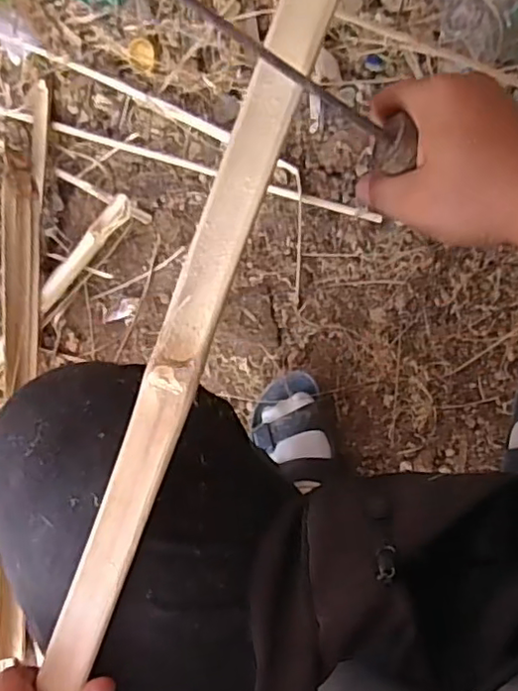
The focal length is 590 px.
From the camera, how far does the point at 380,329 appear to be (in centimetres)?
78.4

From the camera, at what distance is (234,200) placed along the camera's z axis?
353mm

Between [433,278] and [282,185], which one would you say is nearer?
[433,278]

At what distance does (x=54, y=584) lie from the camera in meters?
0.362

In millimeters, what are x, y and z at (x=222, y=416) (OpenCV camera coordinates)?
(-24, 52, 418)

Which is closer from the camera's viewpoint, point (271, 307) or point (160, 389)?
point (160, 389)

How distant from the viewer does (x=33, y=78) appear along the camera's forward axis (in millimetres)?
960

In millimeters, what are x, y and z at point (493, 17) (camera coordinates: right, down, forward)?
(300, -405, 782)

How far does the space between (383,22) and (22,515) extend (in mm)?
767

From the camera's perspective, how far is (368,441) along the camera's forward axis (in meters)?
0.755

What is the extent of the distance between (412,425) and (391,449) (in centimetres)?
4.1

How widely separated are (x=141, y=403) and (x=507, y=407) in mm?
528

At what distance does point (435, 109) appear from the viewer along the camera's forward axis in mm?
318

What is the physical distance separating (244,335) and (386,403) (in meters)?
0.211

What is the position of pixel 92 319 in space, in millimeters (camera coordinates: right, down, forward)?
(-231, -28, 900)

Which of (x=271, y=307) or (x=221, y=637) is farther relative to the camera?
(x=271, y=307)

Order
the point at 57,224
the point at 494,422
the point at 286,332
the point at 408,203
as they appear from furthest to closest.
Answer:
the point at 57,224 > the point at 286,332 > the point at 494,422 > the point at 408,203

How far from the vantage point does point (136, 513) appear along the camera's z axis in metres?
0.344

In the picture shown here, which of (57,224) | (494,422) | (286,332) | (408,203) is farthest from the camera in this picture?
(57,224)

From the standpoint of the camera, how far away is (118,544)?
0.347 meters

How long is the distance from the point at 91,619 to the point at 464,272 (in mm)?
616

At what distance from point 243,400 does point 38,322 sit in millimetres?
308

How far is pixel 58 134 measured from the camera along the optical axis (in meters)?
0.956
